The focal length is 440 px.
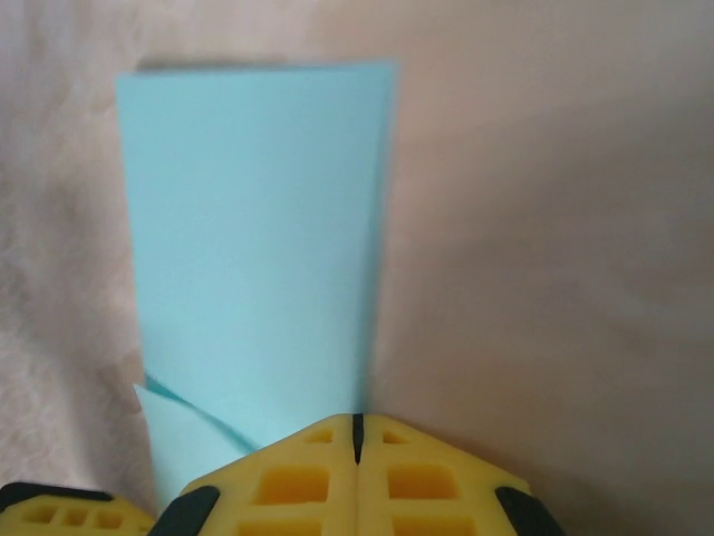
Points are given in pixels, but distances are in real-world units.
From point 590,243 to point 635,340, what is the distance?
0.048ft

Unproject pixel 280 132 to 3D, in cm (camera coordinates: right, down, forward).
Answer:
(-1.7, -3.1, 9.8)

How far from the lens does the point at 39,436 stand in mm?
290

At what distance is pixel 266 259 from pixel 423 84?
5.6cm

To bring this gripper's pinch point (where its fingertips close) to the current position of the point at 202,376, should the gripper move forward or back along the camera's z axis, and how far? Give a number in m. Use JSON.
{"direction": "forward", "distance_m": 0.045}

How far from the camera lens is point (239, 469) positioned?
6.9 centimetres

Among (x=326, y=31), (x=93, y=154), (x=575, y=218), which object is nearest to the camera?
(x=575, y=218)

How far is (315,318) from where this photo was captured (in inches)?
3.97

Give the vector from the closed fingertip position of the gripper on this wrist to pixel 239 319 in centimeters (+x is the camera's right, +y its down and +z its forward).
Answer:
(-3.3, -2.2, 2.7)

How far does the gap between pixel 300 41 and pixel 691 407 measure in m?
0.092

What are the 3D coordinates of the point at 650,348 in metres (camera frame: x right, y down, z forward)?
(0.040, 0.010, 0.060)

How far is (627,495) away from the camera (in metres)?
0.065

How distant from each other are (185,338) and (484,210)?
108 millimetres

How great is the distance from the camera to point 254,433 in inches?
4.91

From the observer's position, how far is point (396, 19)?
0.076 m

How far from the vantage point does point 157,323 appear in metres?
0.152

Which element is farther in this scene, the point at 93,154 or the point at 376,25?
the point at 93,154

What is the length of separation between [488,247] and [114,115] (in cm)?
13.7

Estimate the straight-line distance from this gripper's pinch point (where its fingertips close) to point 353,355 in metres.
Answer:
0.018

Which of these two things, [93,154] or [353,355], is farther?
[93,154]

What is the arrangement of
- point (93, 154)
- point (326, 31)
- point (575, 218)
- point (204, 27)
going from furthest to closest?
1. point (93, 154)
2. point (204, 27)
3. point (326, 31)
4. point (575, 218)

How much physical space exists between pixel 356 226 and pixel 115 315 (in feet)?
0.431

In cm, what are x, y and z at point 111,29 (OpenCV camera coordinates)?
(-7.9, -7.8, 13.9)

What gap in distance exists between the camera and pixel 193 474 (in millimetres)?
154

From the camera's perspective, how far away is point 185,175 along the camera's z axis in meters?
0.125

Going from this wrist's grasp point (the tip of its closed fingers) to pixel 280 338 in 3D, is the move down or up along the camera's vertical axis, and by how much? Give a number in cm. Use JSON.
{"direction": "up", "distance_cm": 1.9}

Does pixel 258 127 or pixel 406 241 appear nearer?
pixel 406 241
